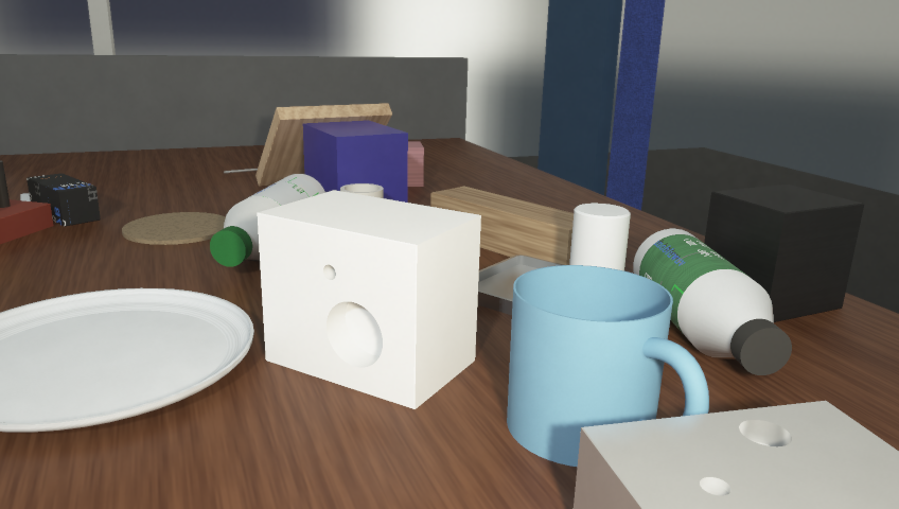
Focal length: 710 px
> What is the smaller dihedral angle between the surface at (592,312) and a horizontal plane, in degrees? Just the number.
89
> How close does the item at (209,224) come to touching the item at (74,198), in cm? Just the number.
4
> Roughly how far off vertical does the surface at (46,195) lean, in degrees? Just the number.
0
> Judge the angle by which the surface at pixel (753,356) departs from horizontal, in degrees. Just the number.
90
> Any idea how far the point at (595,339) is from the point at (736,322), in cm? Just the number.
14
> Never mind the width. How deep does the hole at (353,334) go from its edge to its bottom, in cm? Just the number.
2
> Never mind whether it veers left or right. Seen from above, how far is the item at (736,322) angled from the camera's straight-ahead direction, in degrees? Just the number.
4
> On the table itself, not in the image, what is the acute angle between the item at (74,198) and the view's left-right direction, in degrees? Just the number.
42
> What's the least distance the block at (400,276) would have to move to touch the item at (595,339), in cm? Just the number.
4
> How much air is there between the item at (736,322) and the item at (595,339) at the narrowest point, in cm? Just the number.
6
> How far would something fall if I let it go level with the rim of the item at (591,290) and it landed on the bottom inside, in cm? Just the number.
7
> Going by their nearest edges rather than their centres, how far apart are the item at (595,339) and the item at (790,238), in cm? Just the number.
17
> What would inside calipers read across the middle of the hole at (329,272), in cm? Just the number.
1
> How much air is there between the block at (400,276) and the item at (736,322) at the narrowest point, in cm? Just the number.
13
